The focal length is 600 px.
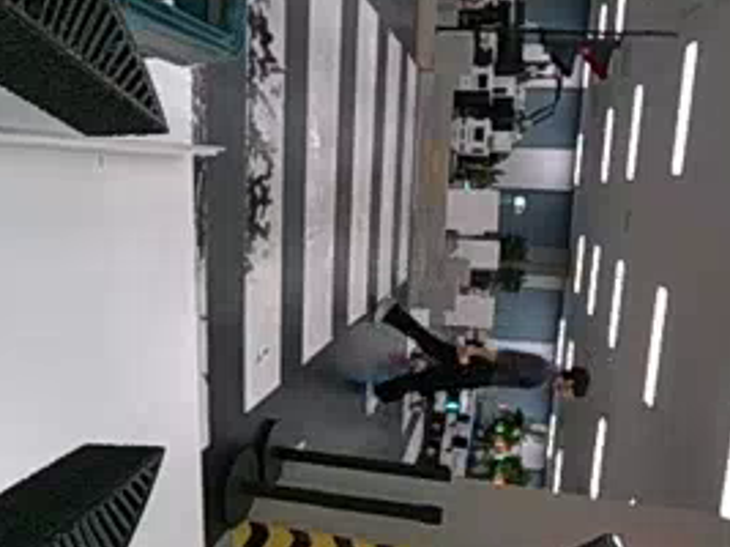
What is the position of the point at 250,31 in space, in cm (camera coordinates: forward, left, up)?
(239.3, 45.5, 96.4)

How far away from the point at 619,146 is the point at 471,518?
791.9 centimetres

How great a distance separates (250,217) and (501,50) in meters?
8.112

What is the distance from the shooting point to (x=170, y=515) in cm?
60.8

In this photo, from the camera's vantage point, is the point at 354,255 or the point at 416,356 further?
the point at 416,356

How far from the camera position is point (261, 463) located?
2.802 metres

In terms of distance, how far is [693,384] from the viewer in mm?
4856

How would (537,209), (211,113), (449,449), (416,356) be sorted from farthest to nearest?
1. (537,209)
2. (449,449)
3. (416,356)
4. (211,113)

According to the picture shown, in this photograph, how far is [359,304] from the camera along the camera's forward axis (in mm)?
4527

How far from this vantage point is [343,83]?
145.06 inches

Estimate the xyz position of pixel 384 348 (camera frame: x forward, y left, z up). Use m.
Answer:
(5.639, -0.187, -0.720)

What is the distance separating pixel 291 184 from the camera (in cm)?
295.5

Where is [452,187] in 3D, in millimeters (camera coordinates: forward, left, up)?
(9083, -1344, 1312)

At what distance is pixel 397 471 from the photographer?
2734 mm

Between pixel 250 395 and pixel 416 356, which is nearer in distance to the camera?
pixel 250 395

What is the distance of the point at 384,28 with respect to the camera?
4656 mm

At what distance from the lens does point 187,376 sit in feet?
2.045

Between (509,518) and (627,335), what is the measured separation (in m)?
5.480

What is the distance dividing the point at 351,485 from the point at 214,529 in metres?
0.921

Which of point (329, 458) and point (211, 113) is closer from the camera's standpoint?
point (211, 113)

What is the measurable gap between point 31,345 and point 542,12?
48.560 ft

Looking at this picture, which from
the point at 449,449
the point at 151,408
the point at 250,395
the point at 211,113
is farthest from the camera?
the point at 449,449

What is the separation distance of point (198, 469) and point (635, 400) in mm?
7020
